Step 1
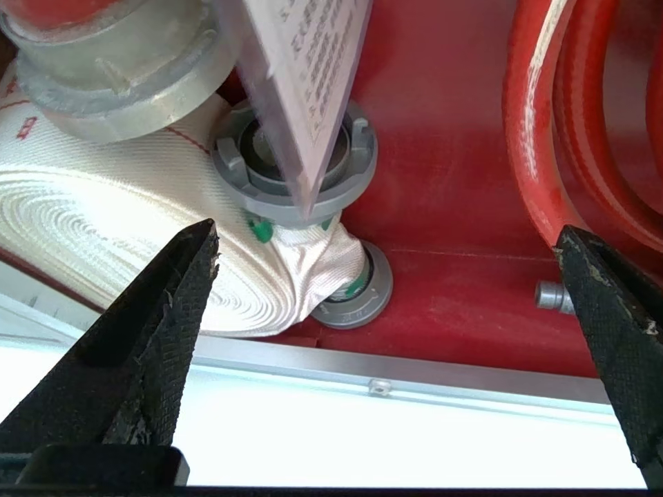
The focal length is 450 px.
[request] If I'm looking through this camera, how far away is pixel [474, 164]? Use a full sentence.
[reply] Pixel [474, 164] sits 38 centimetres from the camera.
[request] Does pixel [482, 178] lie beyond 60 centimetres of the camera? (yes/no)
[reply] No.
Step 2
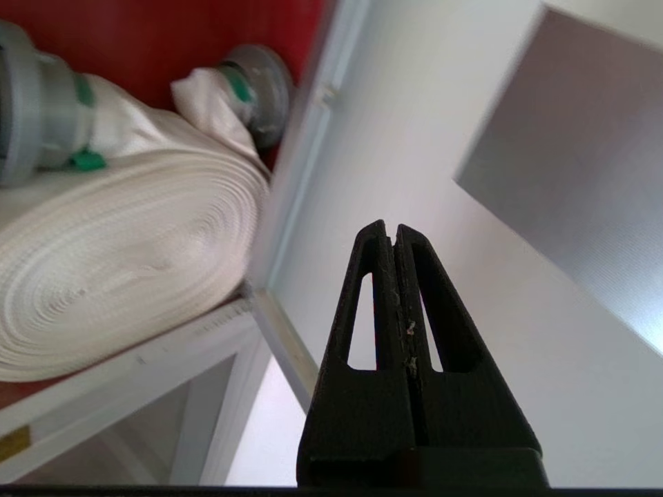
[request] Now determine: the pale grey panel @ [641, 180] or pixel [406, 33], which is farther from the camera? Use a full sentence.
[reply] Between the pale grey panel @ [641, 180] and pixel [406, 33], the one lying at greater depth is pixel [406, 33].
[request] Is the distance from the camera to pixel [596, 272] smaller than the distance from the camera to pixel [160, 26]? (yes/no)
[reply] Yes.
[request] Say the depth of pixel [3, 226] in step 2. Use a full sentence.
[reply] The camera sees pixel [3, 226] in step 2 at a depth of 31 centimetres.
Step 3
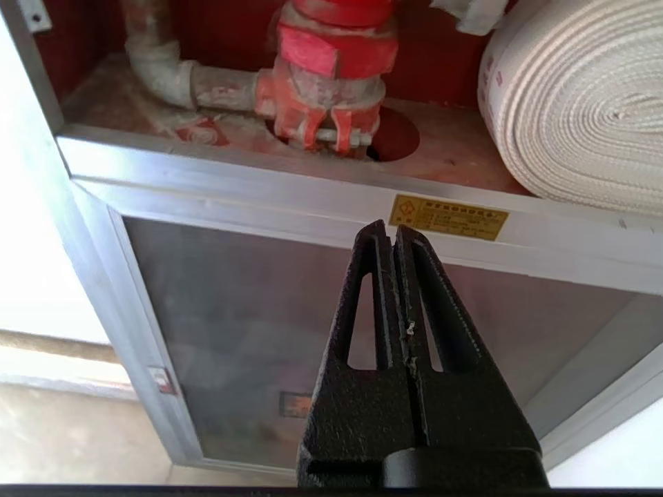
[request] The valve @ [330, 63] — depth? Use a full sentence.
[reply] Along the camera's viewing axis, the valve @ [330, 63] is 33 centimetres out.
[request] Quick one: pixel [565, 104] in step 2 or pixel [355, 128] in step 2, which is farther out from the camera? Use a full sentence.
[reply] Of the two, pixel [355, 128] in step 2 and pixel [565, 104] in step 2, the farther is pixel [355, 128] in step 2.
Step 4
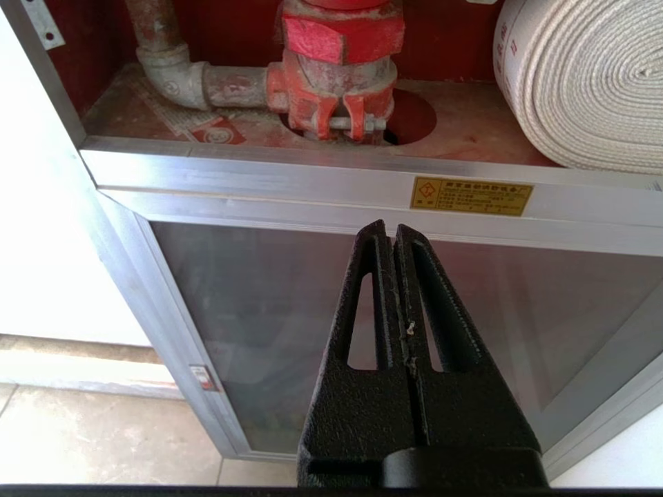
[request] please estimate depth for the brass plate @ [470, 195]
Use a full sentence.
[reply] Along the camera's viewing axis, the brass plate @ [470, 195] is 36 centimetres out.
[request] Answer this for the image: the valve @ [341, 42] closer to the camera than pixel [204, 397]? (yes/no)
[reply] Yes.
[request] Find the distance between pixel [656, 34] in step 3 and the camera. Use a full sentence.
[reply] Measured from the camera, pixel [656, 34] in step 3 is 28 centimetres away.
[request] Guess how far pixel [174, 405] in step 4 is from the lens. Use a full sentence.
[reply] From where the picture was taken, pixel [174, 405] in step 4 is about 120 centimetres away.
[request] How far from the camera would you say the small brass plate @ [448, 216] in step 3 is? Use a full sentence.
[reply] The depth at the small brass plate @ [448, 216] in step 3 is 37 centimetres.
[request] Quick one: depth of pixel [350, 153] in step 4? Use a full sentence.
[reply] The distance between the lens and pixel [350, 153] in step 4 is 36 centimetres.
